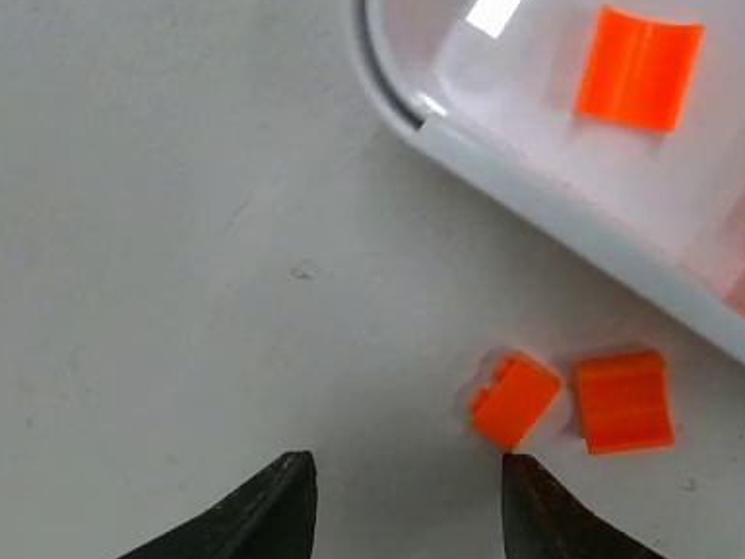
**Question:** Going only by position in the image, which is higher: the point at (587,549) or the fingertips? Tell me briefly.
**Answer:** The fingertips are higher in the image.

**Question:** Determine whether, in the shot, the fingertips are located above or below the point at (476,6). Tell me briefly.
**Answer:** The fingertips appear below the point at (476,6) in the shot.

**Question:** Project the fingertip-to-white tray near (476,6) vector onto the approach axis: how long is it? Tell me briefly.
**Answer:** It's 4.5 cm.

